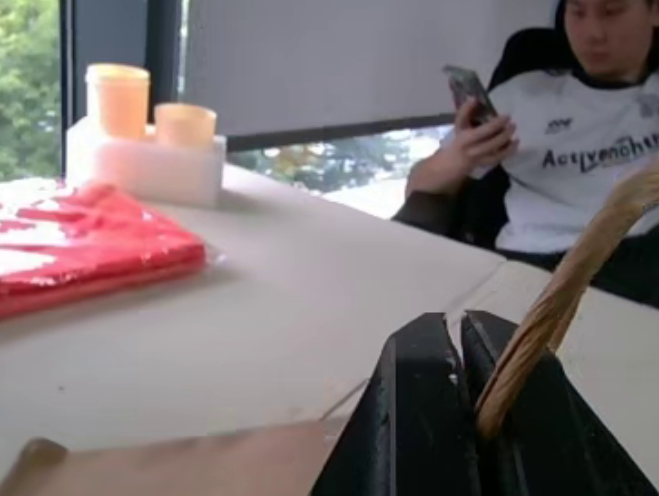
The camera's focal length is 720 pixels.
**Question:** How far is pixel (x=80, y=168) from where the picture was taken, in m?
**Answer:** 0.686

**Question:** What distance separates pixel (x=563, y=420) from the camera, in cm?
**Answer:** 6.5

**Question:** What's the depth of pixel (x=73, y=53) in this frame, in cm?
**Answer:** 107.0

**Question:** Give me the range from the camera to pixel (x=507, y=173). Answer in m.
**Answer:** 1.227

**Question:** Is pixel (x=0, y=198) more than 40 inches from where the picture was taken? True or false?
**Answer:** False

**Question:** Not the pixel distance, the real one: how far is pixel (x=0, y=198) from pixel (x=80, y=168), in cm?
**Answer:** 10.9

